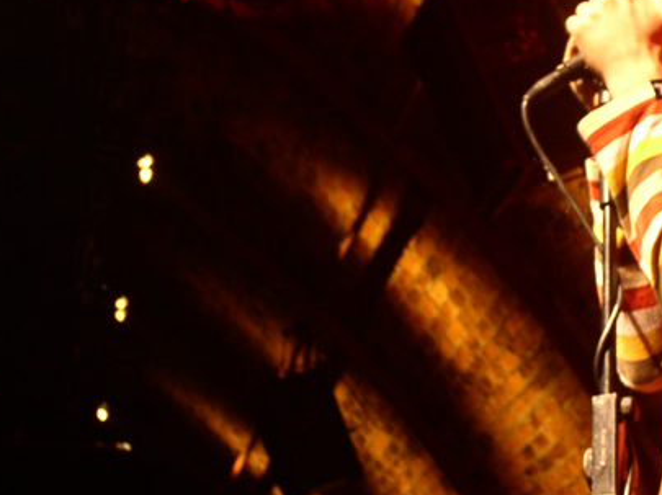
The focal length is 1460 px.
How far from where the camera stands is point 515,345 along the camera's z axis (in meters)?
7.35

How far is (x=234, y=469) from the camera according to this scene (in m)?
14.3

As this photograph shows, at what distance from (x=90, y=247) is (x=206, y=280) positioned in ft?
4.52

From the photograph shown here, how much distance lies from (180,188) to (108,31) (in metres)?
2.48

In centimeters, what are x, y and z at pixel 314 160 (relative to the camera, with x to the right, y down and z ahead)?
(-9, -50, 849)

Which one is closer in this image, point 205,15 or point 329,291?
point 205,15

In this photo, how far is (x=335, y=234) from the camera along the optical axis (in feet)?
29.0

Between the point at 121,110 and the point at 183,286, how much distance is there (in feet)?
9.18

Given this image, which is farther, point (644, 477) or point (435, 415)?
point (435, 415)

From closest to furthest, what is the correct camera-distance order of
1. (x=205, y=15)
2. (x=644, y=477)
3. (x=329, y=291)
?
(x=644, y=477)
(x=205, y=15)
(x=329, y=291)

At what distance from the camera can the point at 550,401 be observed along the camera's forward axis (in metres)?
7.23

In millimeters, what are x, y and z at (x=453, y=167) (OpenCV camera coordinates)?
(605, -395, 7202)

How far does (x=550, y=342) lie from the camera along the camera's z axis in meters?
6.98

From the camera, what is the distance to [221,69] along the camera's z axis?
838 centimetres

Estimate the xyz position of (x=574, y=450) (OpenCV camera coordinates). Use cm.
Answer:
(120, 101, 714)

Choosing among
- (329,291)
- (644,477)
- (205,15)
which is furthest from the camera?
(329,291)

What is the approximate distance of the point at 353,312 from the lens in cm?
913

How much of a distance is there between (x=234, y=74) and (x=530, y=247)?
7.71 feet

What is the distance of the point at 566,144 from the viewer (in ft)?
15.7

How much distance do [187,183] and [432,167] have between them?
301 centimetres

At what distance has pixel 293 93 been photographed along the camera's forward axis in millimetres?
8105

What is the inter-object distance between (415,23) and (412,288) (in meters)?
2.62
